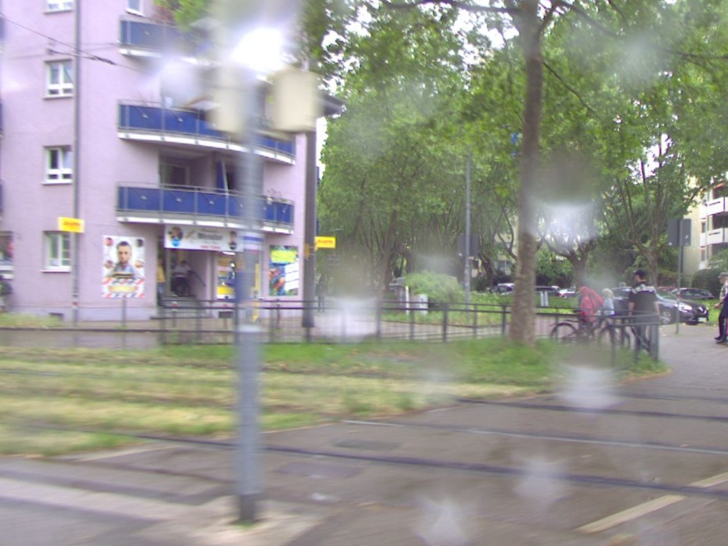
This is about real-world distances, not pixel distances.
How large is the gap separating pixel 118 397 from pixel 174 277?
18.5m

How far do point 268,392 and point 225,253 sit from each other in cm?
1814

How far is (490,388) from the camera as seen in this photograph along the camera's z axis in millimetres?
9220

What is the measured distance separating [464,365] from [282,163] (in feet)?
60.3

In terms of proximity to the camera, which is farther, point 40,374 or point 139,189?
point 139,189

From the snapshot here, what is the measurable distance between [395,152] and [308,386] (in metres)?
24.9

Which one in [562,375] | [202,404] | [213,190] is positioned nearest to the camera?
[202,404]

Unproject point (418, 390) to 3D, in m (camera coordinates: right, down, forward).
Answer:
(0.73, 1.50, 8.95)

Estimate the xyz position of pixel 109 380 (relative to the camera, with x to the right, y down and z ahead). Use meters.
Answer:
(-3.56, 1.47, 9.91)

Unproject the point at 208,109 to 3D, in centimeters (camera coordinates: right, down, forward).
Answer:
(-99, -101, 452)

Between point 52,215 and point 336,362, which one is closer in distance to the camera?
point 336,362

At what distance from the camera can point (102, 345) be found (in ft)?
45.5

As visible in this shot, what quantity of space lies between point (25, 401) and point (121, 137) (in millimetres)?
16823

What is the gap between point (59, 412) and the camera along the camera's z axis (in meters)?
7.69

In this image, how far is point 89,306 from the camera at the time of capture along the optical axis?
2325 cm

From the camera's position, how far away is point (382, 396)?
8178 mm

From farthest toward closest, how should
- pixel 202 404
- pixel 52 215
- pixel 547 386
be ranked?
pixel 52 215
pixel 547 386
pixel 202 404

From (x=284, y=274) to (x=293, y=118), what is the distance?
2372 cm

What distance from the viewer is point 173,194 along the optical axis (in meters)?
24.3

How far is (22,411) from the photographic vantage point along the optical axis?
25.7 ft

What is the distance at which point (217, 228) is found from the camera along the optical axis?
2566 centimetres

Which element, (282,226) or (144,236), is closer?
(144,236)

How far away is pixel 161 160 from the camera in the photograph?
1036 inches
